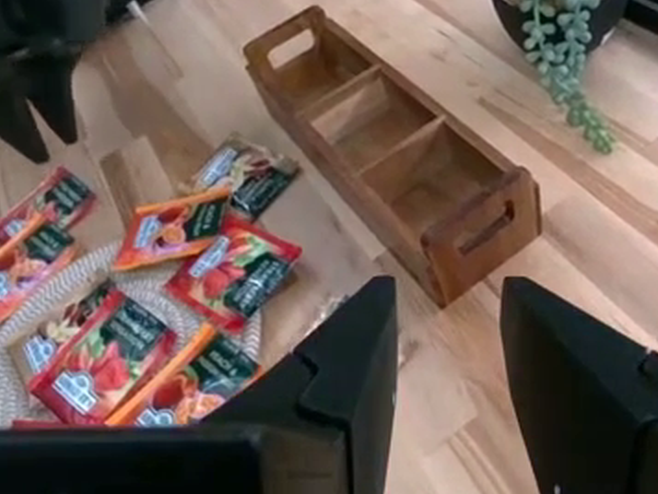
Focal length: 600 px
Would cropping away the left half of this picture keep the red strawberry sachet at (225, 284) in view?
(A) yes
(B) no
(B) no
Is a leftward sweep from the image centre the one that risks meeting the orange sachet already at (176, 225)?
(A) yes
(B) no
(A) yes
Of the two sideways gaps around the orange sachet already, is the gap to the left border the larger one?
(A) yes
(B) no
(B) no
